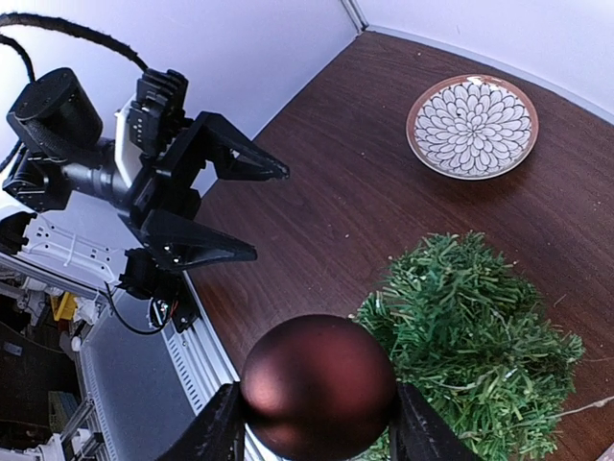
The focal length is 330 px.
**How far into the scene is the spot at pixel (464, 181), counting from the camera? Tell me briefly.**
About 43.7 cm from the camera.

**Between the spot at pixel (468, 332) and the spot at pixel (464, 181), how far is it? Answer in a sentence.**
My estimate is 35.8 cm.

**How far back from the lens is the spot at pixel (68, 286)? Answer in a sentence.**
I'd estimate 68.0 cm.

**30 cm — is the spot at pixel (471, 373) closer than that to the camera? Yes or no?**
Yes

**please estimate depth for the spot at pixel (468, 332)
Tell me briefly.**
13.4 cm.

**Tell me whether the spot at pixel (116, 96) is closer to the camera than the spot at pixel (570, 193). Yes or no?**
No

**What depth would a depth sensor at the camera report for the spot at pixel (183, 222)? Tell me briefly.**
20.6 cm from the camera.

